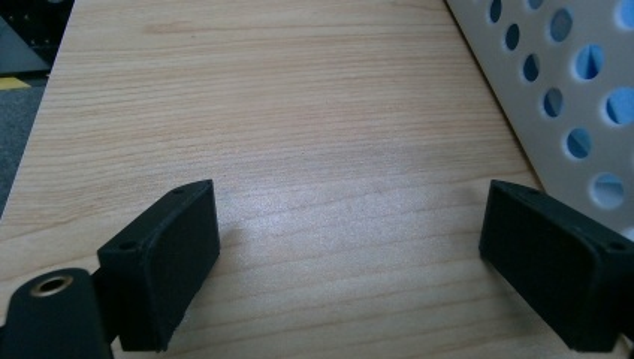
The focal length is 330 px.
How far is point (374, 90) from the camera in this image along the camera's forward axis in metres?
0.131

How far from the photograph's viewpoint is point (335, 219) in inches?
4.13

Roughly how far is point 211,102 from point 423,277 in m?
0.100

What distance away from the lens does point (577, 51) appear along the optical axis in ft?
0.283

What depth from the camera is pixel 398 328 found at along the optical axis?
89 millimetres

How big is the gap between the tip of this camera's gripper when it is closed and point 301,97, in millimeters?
46

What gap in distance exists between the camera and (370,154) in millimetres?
117

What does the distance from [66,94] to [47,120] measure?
1.3 centimetres

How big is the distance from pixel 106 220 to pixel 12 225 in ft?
0.097

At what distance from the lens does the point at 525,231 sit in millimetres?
74

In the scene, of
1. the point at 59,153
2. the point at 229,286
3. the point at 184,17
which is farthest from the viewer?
the point at 184,17

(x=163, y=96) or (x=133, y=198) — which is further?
(x=163, y=96)

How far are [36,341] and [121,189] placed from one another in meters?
0.072

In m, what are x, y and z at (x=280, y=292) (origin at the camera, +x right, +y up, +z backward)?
(-0.011, -0.033, -0.094)

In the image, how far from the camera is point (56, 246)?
0.330 feet

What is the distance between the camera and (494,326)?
0.089 meters

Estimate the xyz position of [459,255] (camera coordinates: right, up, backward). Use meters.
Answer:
(0.044, -0.023, -0.099)

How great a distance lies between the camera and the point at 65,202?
10.7 cm

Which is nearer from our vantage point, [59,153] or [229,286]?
[229,286]

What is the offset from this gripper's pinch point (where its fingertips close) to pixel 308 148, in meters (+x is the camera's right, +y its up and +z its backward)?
(-0.013, 0.019, -0.004)

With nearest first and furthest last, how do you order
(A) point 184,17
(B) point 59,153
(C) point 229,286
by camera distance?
(C) point 229,286 → (B) point 59,153 → (A) point 184,17

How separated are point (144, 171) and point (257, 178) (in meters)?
0.040

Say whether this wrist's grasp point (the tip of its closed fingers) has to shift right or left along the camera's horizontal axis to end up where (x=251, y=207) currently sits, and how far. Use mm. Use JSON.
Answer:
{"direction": "left", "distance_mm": 31}

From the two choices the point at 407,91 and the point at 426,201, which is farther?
the point at 407,91

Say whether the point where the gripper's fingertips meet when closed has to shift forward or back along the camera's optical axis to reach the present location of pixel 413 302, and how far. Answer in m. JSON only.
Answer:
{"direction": "back", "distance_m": 0.021}

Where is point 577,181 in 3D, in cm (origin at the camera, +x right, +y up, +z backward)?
(7.5, -0.1, -9.2)

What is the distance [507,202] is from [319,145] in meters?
0.063
